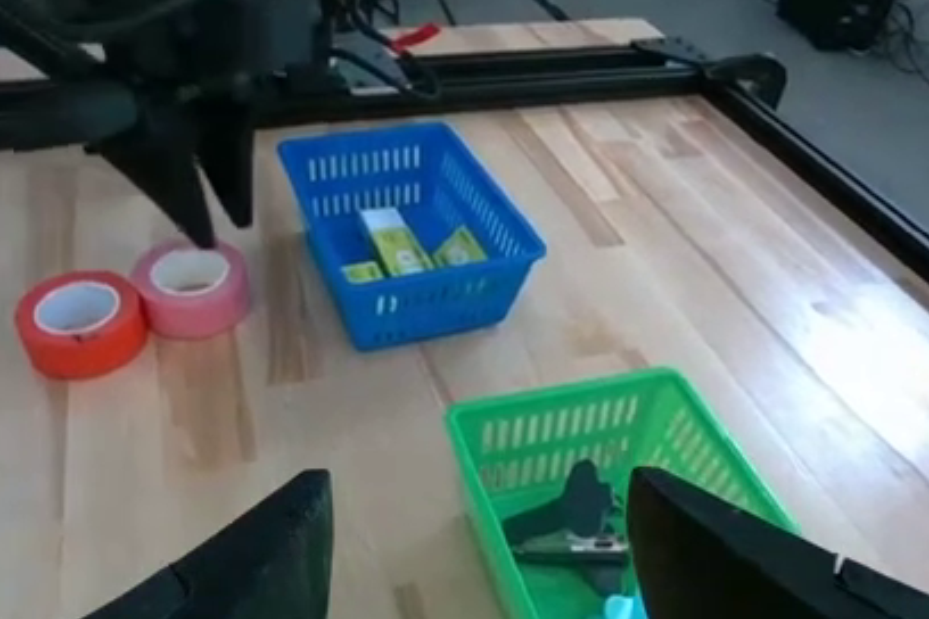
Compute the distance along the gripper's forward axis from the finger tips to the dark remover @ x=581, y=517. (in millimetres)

~162 millimetres

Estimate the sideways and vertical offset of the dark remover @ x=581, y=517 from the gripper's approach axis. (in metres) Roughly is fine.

Right 0.05 metres, then down 0.10 metres

